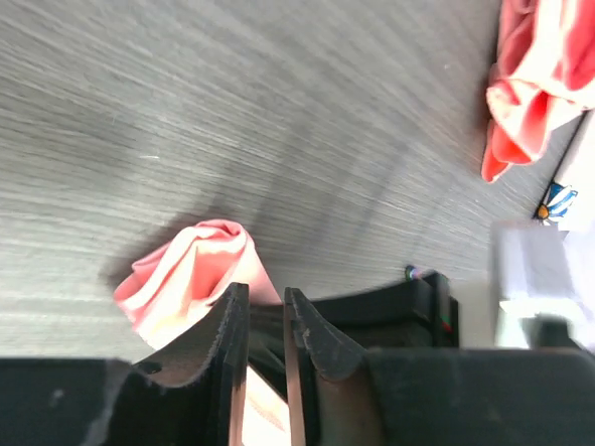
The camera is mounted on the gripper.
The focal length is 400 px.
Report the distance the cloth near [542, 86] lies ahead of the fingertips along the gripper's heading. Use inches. around 8.3in
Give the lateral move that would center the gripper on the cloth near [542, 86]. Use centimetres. 21.9cm to the right
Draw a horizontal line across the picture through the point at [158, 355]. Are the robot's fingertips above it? yes
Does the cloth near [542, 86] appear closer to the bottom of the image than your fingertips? no
